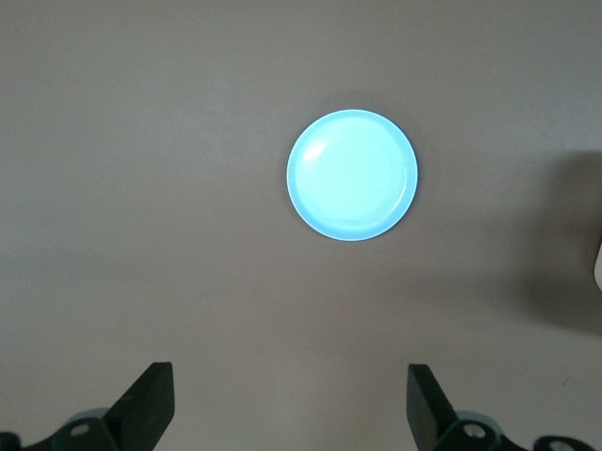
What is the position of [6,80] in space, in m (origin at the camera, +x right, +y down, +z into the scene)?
(-0.464, -0.229, 0.646)

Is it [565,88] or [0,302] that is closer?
[565,88]

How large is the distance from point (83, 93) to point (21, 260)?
30.4 centimetres

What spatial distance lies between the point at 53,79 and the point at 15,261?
311 millimetres

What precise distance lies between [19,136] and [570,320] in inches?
35.41

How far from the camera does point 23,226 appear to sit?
67.6 cm

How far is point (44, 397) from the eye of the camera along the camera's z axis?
0.716m

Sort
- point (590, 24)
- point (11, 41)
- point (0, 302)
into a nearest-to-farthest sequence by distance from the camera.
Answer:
point (590, 24) → point (11, 41) → point (0, 302)

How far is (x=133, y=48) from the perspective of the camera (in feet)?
1.995

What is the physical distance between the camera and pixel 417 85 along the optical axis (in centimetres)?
55.4

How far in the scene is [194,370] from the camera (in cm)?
66.5

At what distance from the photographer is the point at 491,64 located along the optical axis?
53.6cm

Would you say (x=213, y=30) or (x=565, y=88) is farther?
(x=213, y=30)

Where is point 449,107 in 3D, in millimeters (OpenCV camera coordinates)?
(208, -166, 551)

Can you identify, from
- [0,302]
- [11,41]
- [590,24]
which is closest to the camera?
[590,24]

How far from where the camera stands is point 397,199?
1.863 ft

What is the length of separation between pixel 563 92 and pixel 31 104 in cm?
79.1

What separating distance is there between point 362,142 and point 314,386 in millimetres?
392

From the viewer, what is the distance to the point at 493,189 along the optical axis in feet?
1.824

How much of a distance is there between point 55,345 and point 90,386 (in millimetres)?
94

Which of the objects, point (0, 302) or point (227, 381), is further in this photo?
point (0, 302)

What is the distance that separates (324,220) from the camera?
591 mm

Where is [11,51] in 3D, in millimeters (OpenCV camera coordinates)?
(-449, -270, 638)
